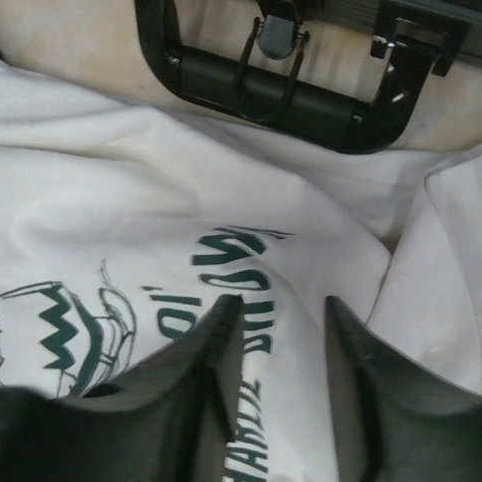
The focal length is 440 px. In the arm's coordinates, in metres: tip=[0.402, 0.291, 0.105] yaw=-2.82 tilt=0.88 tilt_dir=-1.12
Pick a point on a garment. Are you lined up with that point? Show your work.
Garment: at (75, 210)
Going straight down, the gripper lands at: (300, 289)
Gap right in the picture ≈ -0.124 m
Gap up in the picture ≈ 0.038 m
Picture right, in the arm's axes = (cos(yaw), sin(yaw)) = (cos(-2.82), sin(-2.82)) = (-0.949, -0.316)
Picture up, in the arm's axes = (-sin(yaw), cos(yaw)) = (0.316, -0.949)
Move = gap right × picture right + gap up × picture up = -0.124 × (-0.949, -0.316) + 0.038 × (0.316, -0.949) = (0.130, 0.003) m
New position = tip + move = (0.402, 0.291) + (0.130, 0.003) = (0.532, 0.294) m
Distance to move = √(0.130² + 0.003²) = 0.130 m
Lined up (within 0.02 m)? 0.130 ≥ 0.02, so no
